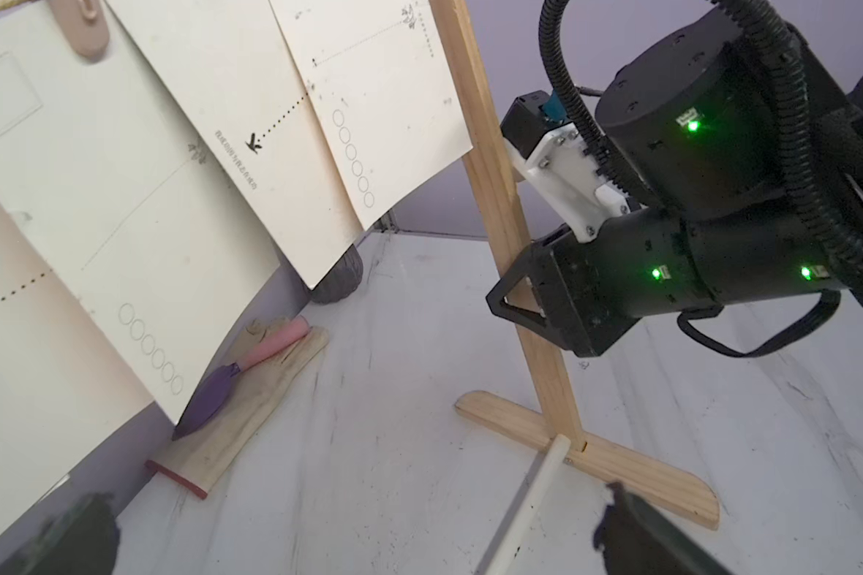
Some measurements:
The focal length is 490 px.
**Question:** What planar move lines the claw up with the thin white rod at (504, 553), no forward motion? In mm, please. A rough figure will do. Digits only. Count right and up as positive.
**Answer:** [110, -295]

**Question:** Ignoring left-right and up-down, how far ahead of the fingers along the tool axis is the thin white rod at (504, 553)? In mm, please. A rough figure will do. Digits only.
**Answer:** 182

